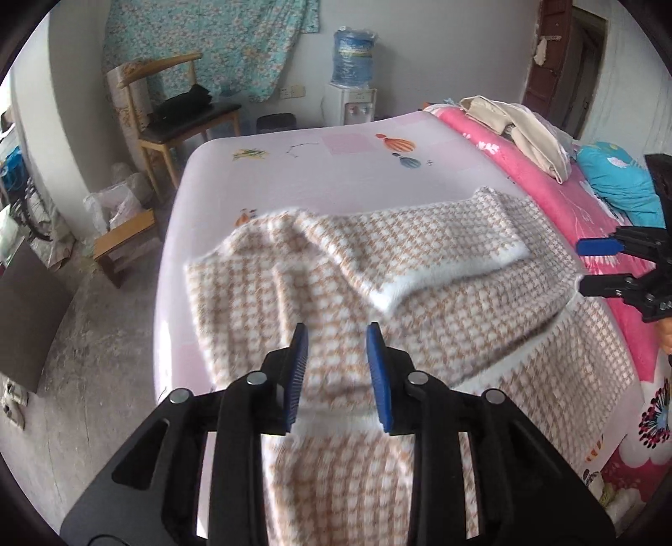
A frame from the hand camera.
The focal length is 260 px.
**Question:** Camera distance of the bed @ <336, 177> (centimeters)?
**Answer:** 38.4 cm from the camera.

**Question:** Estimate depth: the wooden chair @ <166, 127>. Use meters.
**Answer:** 0.762 m.

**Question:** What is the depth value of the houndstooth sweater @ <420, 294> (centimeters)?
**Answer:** I'd estimate 21.1 cm.

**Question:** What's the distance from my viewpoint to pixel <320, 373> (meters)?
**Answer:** Maybe 0.168 m.

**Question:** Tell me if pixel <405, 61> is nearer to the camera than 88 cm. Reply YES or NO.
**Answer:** NO.

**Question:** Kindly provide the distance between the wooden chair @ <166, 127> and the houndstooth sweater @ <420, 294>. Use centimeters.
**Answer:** Roughly 111.7 cm in a straight line.

